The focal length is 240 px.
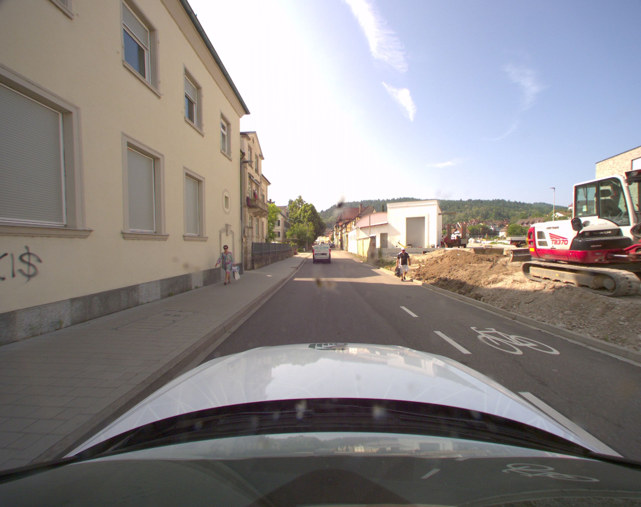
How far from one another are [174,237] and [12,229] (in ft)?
13.2

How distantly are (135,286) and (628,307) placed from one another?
33.8 feet

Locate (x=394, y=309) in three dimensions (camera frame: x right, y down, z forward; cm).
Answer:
(182, 149, 627)

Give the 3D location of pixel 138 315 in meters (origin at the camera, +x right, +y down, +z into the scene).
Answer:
(-4.08, 1.37, 5.25)

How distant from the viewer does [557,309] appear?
16.9 ft

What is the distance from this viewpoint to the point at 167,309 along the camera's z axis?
583 cm

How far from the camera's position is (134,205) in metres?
6.31

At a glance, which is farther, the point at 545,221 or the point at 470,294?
the point at 470,294

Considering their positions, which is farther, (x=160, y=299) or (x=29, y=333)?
(x=160, y=299)

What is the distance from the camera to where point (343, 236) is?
65263 millimetres

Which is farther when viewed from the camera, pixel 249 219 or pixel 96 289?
pixel 249 219

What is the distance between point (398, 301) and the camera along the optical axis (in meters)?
7.31

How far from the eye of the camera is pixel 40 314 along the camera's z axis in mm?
3999

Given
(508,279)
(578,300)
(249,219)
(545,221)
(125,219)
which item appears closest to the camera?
(578,300)

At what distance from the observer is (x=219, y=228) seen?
10.9 metres

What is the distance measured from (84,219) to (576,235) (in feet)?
34.7

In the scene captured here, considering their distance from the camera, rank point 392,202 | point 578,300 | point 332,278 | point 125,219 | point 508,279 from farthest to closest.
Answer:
point 392,202, point 332,278, point 508,279, point 125,219, point 578,300

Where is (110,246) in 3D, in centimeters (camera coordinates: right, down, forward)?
(-474, -13, 531)

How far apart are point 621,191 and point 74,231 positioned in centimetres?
1256

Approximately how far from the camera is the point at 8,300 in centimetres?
357

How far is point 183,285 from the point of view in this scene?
8045 mm

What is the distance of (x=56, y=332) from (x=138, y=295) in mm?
1994

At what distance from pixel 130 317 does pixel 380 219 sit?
43079 mm
